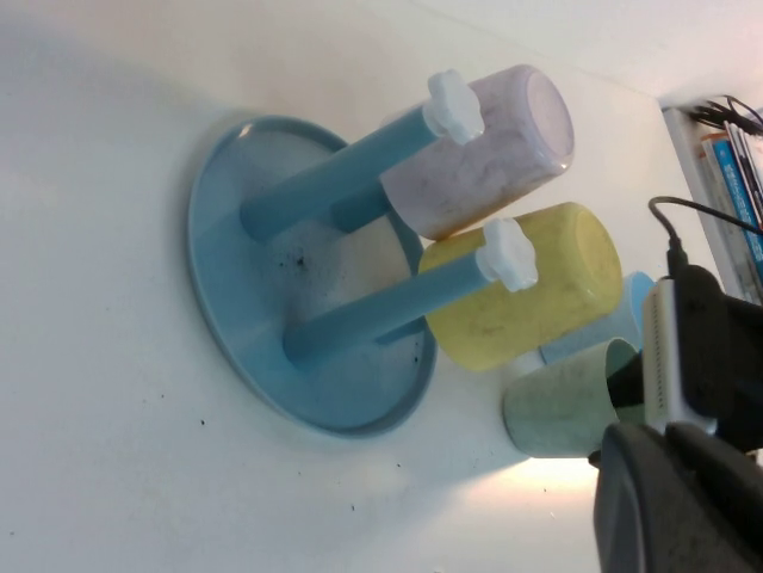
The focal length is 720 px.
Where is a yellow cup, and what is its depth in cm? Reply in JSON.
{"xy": [494, 325], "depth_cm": 36.8}
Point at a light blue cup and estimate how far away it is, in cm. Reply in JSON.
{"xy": [624, 325], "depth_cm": 52.6}
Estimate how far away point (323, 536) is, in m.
0.36
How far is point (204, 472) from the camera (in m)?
0.33
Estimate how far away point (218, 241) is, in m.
0.37
